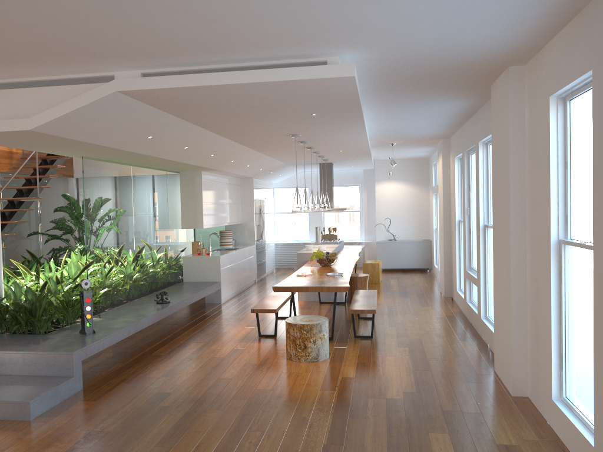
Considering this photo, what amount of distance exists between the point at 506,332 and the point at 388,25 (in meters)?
2.80

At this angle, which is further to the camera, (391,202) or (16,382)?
(391,202)

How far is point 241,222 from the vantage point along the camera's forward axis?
11.4 metres

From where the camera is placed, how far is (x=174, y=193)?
874cm

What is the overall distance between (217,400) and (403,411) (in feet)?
5.05

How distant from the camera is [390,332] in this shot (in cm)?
660

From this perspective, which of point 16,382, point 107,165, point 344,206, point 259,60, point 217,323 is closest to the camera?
point 259,60

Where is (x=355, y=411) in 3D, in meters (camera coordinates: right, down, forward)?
(0.42, 1.45, 4.10)

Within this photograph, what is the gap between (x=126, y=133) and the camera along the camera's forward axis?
5059mm

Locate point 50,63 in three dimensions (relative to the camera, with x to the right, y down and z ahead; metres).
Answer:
(-1.84, -1.19, 3.82)

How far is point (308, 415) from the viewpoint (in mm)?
4030

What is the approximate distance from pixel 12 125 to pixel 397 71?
10.2 feet

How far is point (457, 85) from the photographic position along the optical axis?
4867mm

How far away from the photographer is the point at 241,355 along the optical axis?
5.72 metres

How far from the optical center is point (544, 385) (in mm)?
3867

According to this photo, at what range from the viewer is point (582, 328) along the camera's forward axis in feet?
10.9

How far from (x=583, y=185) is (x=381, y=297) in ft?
19.5

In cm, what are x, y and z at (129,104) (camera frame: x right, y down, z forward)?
(-143, -101, 432)

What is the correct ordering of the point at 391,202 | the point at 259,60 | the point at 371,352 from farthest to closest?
1. the point at 391,202
2. the point at 371,352
3. the point at 259,60

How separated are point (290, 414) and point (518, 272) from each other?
2170 millimetres

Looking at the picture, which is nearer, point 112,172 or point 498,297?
point 498,297

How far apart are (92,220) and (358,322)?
3.69 m

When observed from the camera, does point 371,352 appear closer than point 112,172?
Yes
